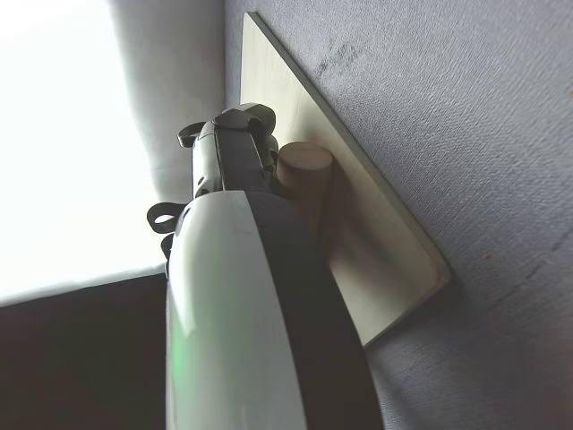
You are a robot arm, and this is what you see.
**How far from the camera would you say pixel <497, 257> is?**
~8.2 centimetres

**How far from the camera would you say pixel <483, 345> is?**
~9.2 centimetres

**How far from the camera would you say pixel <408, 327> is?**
~12.4 centimetres

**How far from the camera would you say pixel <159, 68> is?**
~29.1 centimetres

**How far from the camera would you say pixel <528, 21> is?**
~6.2 centimetres

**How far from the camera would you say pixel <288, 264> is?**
~6.6 centimetres

